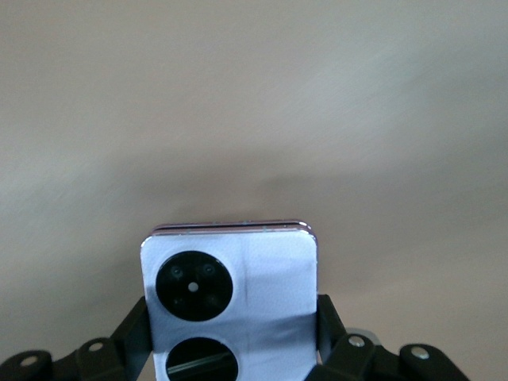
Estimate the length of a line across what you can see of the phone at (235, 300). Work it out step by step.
Real size ≈ 7.1 cm
Edges: (146, 300), (316, 300)
Size in pixels = 316 − 146 = 170 px
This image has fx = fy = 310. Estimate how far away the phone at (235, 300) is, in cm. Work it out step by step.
Depth = focal length × real size ÷ size in pixels = 310 × 7.1 ÷ 170 = 12.9 cm
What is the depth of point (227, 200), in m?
0.22
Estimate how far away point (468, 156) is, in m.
0.22
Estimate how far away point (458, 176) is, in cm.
22.0
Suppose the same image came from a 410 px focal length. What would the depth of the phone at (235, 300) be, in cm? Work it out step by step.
Depth = focal length × real size ÷ size in pixels = 410 × 7.1 ÷ 170 = 17.1 cm
